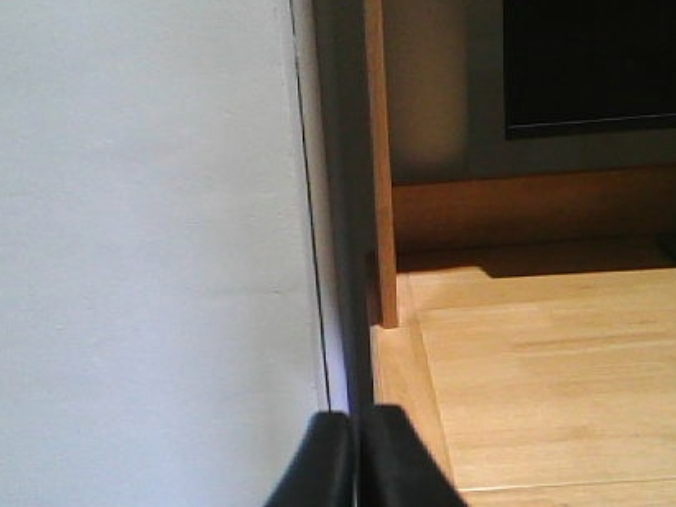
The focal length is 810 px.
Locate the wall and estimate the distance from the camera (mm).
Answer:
(73, 313), 755 mm

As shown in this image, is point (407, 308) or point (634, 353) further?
point (407, 308)

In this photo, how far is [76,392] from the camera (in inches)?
30.73

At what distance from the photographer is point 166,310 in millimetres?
751

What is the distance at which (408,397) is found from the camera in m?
0.623

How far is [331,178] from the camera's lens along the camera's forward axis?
829 mm

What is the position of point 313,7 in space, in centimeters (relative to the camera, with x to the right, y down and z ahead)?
(-2.3, -23.2, 77.0)

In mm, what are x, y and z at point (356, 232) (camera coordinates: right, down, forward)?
(20, -22, 886)

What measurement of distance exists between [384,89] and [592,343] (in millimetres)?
277

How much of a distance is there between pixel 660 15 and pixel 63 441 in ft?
2.244

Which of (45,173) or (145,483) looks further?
(145,483)

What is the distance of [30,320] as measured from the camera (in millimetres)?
758

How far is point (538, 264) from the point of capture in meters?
0.877

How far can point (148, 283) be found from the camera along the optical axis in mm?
743

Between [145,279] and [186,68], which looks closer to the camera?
[186,68]

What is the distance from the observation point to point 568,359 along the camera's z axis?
0.660m

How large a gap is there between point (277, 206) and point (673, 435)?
0.365 m

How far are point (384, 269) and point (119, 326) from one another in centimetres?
25.1
